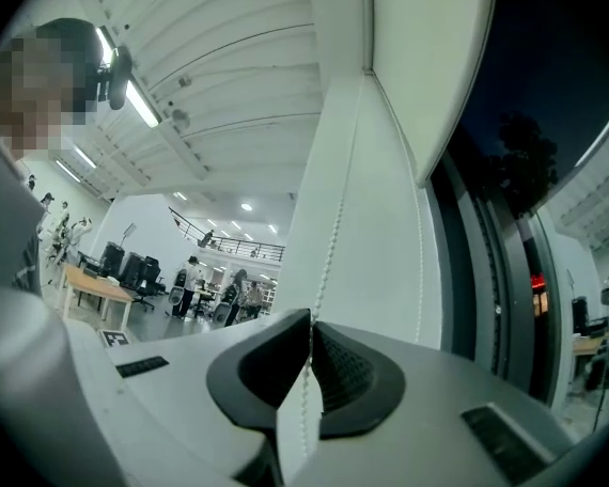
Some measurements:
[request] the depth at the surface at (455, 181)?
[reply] Roughly 7.5 inches
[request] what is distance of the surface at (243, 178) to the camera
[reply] Roughly 73.1 inches
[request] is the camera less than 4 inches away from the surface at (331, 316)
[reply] No
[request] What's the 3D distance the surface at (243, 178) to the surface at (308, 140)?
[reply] Roughly 37.7 inches
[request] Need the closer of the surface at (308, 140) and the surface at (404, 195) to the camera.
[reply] The surface at (404, 195)
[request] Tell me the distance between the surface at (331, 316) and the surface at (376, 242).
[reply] Roughly 4.9 inches
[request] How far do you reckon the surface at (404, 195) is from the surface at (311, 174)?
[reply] Roughly 7.2 inches
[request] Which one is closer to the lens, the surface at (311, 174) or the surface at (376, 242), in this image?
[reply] The surface at (376, 242)
